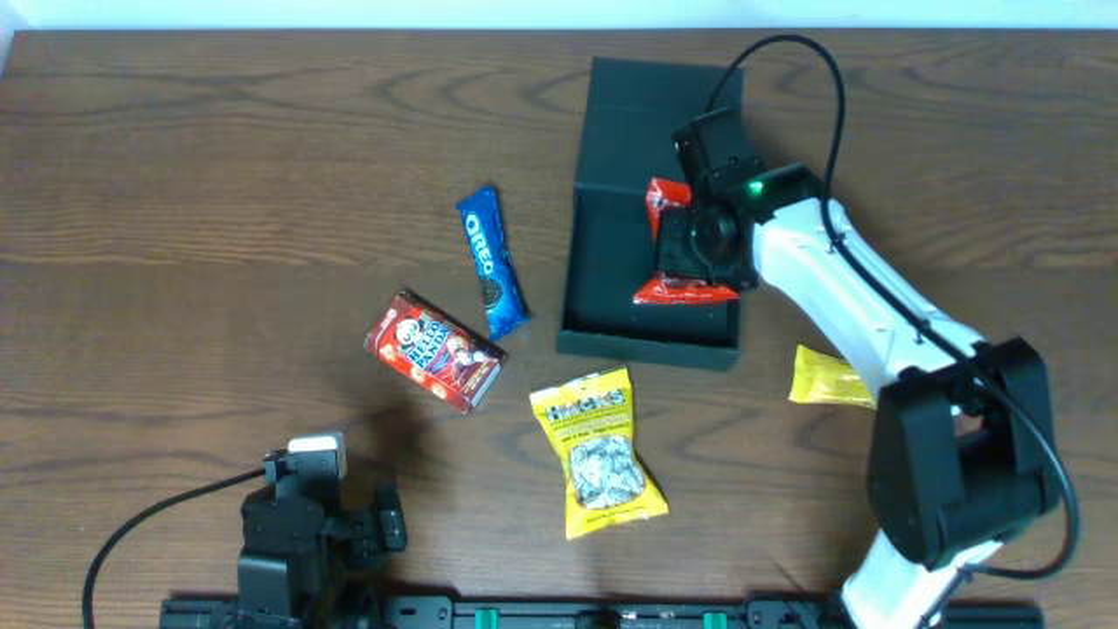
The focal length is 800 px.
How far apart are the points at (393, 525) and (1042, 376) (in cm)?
51.8
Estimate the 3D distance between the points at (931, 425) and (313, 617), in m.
0.453
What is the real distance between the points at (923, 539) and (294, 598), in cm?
41.9
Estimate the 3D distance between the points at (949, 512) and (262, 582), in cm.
44.4
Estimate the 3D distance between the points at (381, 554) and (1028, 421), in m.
0.514
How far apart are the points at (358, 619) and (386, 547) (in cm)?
6.4
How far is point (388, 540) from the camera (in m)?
0.721
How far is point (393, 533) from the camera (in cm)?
71.7
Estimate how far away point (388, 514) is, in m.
0.706
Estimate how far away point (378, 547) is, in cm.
69.7
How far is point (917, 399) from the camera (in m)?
0.445
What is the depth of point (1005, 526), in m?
0.471
